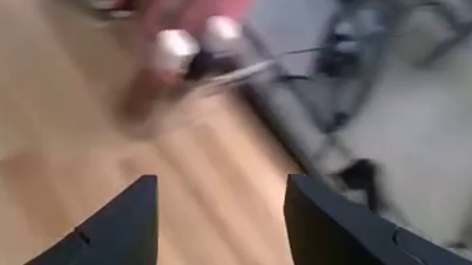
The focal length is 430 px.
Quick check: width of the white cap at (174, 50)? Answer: 3.3 centimetres
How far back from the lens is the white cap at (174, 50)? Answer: 33.7 centimetres
